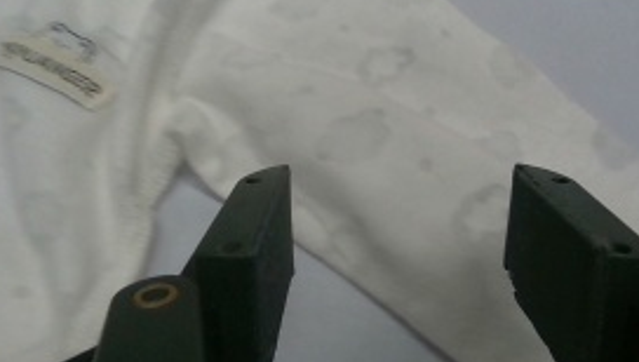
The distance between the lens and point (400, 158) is 141 millimeters.
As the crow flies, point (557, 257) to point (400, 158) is 68 millimeters.
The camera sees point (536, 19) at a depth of 168 millimeters.
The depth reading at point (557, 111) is 150 millimeters.
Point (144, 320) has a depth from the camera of 65 millimeters.
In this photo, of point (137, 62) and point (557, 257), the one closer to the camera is point (557, 257).
